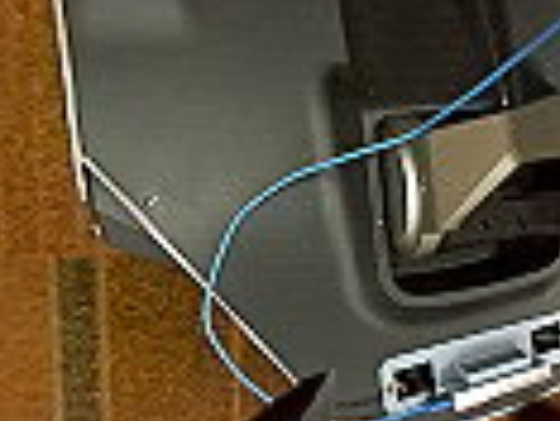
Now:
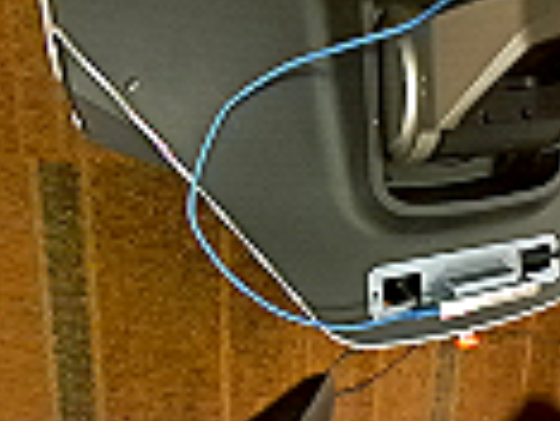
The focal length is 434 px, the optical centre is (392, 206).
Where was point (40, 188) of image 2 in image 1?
[57, 285]
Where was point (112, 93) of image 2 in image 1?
[133, 211]
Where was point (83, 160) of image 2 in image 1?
[101, 254]
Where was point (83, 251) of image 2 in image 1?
[97, 344]
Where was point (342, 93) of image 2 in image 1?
[347, 195]
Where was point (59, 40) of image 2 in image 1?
[88, 169]
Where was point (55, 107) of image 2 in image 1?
[74, 206]
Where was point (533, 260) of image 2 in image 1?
[544, 340]
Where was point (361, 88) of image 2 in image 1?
[365, 191]
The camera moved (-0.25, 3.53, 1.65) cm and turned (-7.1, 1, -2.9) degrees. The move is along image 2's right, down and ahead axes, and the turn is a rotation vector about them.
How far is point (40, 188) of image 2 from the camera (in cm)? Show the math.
Same point in image 1: (57, 285)
Lens distortion: small
Without the rotation = (57, 285) rotated by (7.1, -1, 2.9) degrees = (47, 214)
Shift in y = 214 - 188 = 26 px
Pixels from centre = 214 - 206 = 8 px
Depth = (focal length * move down - pixels from centre * move ahead) / shift = (434 * 3.53 - 8 * 1.65) / 26 = (1532.02 - 13.2) / 26 = 1518.82 / 26 = 58.4 cm
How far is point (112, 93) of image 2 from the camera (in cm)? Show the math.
Same point in image 1: (133, 211)
Lens distortion: small
Without the rotation = (133, 211) rotated by (7.1, -1, 2.9) degrees = (122, 143)
Shift in y = 143 - 93 = 50 px
Pixels from centre = 143 - 206 = -63 px
Depth = (focal length * move down - pixels from centre * move ahead) / shift = (434 * 3.53 - (-63) * 1.65) / 50 = (1532.02 - (-103.95)) / 50 = 1635.97 / 50 = 32.7 cm
